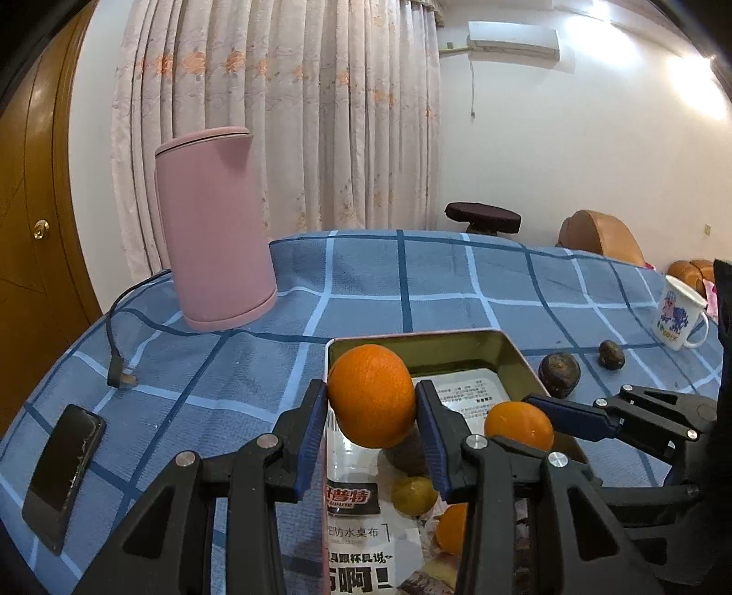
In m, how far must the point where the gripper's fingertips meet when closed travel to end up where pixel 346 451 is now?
0.072

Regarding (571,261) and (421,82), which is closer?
(571,261)

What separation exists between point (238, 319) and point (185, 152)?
0.198 metres

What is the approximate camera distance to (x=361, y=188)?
1441 mm

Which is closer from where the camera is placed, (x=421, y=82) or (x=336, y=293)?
(x=336, y=293)

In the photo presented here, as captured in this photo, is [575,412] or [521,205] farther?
[521,205]

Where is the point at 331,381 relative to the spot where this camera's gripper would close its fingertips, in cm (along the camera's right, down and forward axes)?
(-1.5, -0.7, -1.6)

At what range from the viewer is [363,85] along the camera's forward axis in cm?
114.3

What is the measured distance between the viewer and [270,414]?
19.9cm

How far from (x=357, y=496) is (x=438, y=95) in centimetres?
271.6

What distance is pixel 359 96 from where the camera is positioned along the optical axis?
1.168 m

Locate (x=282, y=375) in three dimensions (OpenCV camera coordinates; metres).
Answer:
(-0.076, 0.053, 0.238)

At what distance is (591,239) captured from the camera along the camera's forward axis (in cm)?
111.6

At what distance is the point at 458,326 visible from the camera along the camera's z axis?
31.0 centimetres

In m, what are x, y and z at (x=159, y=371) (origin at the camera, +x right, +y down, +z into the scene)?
(-0.218, 0.058, 0.230)

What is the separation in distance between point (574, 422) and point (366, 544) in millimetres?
130

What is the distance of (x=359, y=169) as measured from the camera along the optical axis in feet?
4.543

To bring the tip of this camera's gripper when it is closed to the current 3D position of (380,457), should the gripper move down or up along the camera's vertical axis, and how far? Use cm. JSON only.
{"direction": "down", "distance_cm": 5.9}

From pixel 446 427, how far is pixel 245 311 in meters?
0.285

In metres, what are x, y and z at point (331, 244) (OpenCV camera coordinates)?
(-0.055, -0.104, 0.402)

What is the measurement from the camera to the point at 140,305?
0.305 meters

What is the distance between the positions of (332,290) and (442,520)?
1.033 ft

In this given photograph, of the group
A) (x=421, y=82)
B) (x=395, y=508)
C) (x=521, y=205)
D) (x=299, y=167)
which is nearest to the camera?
(x=395, y=508)

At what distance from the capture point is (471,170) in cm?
221.4

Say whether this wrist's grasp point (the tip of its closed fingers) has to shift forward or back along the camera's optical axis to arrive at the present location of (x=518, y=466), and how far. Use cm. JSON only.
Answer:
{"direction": "back", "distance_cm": 6.4}

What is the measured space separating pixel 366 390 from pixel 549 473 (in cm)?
7.2

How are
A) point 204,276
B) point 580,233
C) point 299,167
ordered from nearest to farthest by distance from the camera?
point 204,276 → point 299,167 → point 580,233
